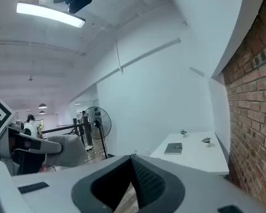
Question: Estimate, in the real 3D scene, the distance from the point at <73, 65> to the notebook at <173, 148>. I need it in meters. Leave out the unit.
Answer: 4.57

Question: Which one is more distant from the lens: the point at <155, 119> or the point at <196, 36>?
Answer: point at <155, 119>

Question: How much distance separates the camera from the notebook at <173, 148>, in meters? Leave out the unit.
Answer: 0.80

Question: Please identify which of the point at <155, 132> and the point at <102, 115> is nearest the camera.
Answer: point at <155, 132>

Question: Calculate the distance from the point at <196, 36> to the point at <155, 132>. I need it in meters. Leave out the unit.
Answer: 1.56

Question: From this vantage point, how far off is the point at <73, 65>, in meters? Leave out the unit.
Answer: 3.47

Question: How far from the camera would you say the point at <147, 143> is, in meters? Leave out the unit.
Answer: 1.65

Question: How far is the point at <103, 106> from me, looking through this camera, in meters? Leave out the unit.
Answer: 2.38

